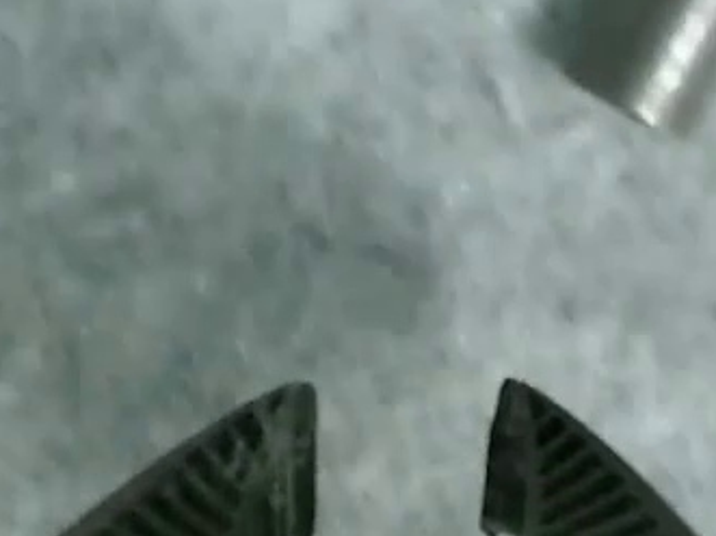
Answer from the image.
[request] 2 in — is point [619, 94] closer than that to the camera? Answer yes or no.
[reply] no
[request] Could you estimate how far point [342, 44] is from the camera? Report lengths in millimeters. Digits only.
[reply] 143
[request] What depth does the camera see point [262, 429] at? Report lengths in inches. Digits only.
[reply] 4.6
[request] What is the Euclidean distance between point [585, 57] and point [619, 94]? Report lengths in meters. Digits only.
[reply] 0.007
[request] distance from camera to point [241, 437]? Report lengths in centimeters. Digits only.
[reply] 11.6
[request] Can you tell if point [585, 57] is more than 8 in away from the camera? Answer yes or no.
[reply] no
